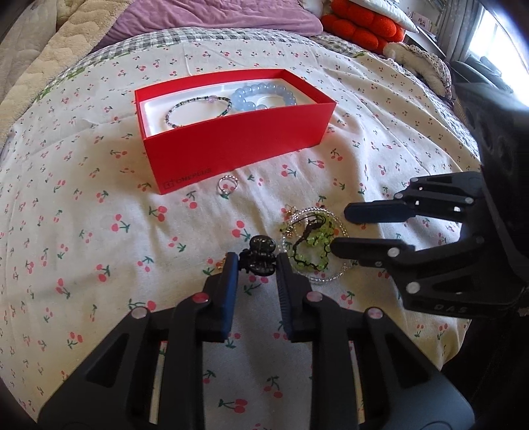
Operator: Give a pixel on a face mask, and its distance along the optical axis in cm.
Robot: I'd need a view that shows the face mask, and this one doesn't.
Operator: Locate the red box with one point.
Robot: (238, 146)
